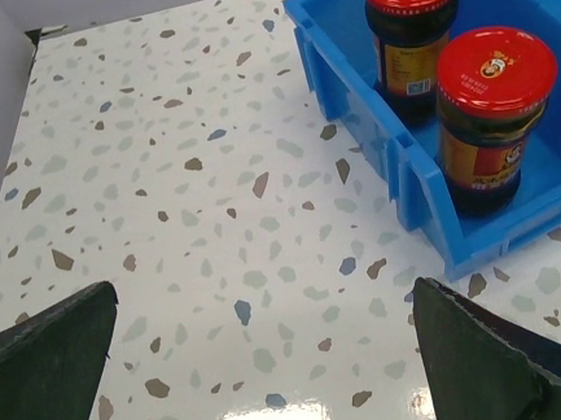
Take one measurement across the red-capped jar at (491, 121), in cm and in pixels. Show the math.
Actual size ~ 5.5 cm
Opposite edges: (441, 121), (538, 121)
Apparent size = 538 - 441 = 97 px
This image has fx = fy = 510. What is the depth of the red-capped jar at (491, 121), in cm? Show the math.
Distance from the camera = focal length * actual size / apparent size = 510 * 5.5 / 97 = 28.9 cm
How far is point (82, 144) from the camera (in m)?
0.53
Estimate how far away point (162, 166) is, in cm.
48.7
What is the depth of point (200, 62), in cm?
55.3
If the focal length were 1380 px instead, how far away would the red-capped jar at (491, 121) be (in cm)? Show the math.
Distance from the camera = focal length * actual size / apparent size = 1380 * 5.5 / 97 = 78.2 cm
